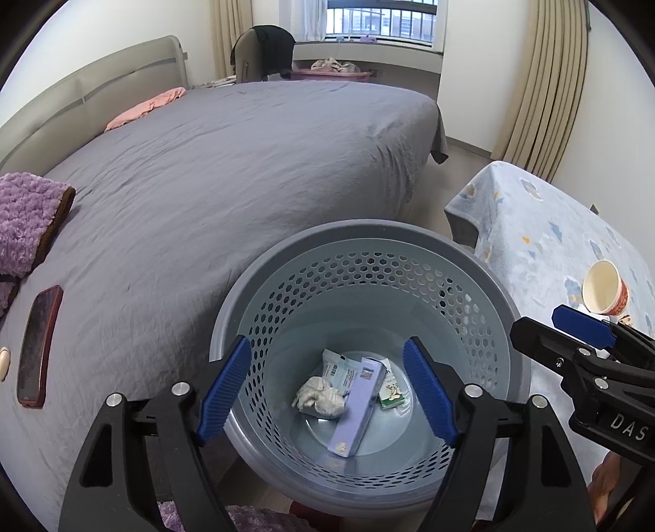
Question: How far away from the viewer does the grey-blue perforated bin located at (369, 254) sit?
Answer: 28 cm

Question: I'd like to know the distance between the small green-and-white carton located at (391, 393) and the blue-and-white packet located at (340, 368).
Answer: 9 cm

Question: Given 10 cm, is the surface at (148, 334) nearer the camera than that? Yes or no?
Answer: No

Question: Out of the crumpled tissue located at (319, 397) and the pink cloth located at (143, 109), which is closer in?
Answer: The crumpled tissue

